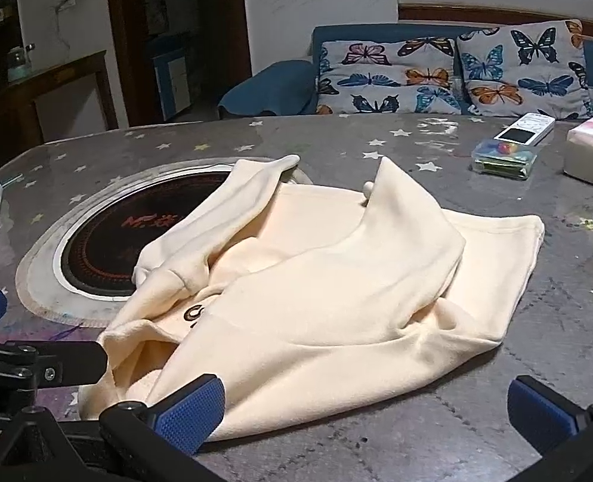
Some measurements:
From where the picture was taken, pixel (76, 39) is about 238.0 cm away.
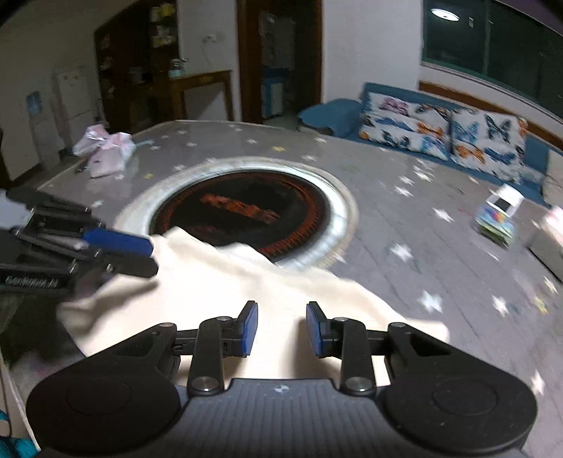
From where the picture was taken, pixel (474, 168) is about 131.2 cm away.
